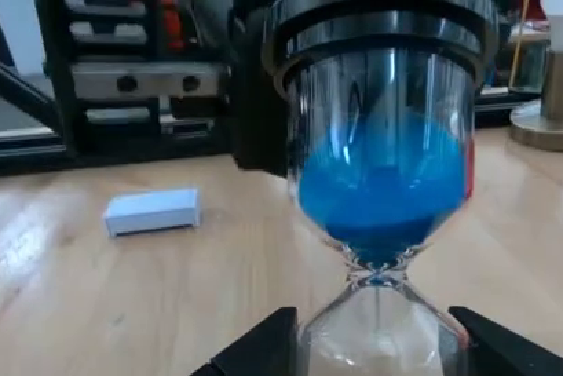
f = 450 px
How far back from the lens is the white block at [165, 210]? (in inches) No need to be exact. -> Around 12 inches
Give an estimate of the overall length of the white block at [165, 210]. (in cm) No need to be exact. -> Around 6 centimetres
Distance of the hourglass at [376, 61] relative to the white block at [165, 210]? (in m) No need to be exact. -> Around 0.25 metres
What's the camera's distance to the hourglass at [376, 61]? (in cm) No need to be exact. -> Around 8 centimetres
